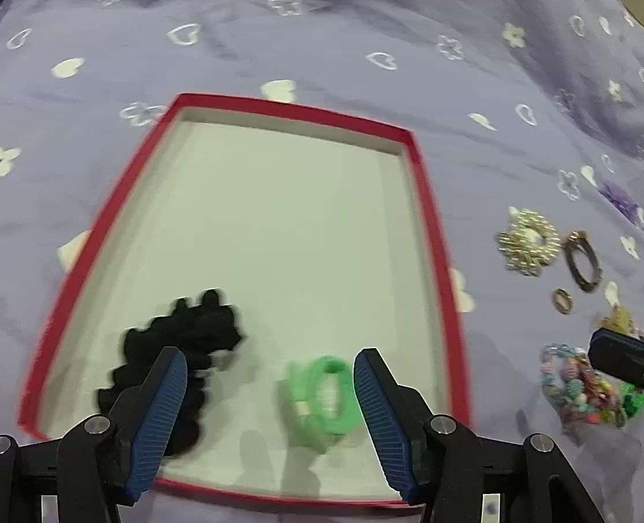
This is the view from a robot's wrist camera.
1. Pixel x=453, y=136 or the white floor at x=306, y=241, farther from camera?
Pixel x=453, y=136 sits farther back.
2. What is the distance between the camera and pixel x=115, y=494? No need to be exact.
5 centimeters from the camera.
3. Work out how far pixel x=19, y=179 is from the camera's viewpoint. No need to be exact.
Estimated at 20 centimeters.
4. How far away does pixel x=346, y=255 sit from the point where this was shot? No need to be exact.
Approximately 24 centimeters.
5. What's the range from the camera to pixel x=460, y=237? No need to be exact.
It's 28 centimeters away.
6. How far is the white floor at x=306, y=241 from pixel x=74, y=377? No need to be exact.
About 16 centimeters, straight-line.
